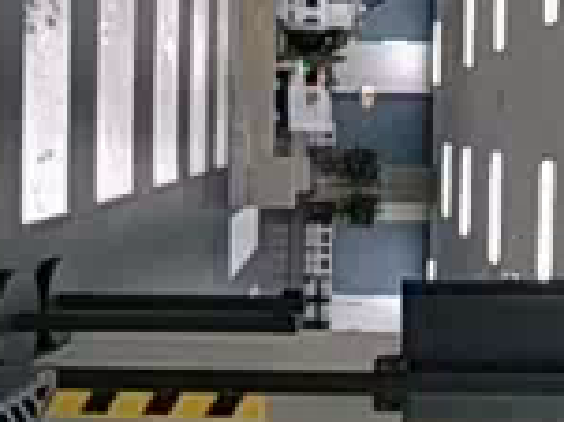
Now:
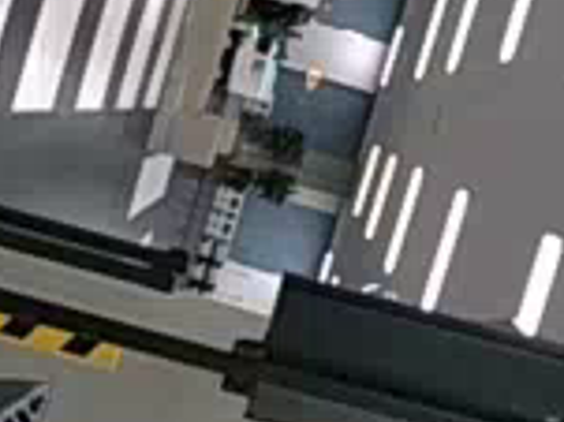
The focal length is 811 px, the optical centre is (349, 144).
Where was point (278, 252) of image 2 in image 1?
[380, 273]
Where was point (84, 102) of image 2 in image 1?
[160, 177]
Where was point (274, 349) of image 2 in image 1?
[414, 357]
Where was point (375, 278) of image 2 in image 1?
[483, 273]
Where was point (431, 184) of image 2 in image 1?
[513, 165]
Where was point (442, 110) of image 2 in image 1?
[502, 89]
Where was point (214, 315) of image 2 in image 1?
[342, 345]
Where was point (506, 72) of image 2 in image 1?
[555, 33]
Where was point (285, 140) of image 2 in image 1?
[358, 163]
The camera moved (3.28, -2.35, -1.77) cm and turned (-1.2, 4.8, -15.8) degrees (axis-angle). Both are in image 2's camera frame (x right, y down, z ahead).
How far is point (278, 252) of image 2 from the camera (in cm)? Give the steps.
Same point in image 1: (380, 273)
Lens distortion: small
Without the rotation = (380, 273) rotated by (1.2, -4.8, 15.8) degrees = (279, 250)
Parallax in y = 250 - 252 = -2 px, too small to triangulate
Depth by eye ~ 1113.2 cm
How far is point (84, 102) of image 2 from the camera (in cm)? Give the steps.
Same point in image 1: (160, 177)
Lens distortion: small
Without the rotation = (160, 177) rotated by (1.2, -4.8, 15.8) degrees = (88, 97)
Parallax in y = 97 - 102 = -5 px, too small to triangulate
Depth by eye ~ 416.5 cm
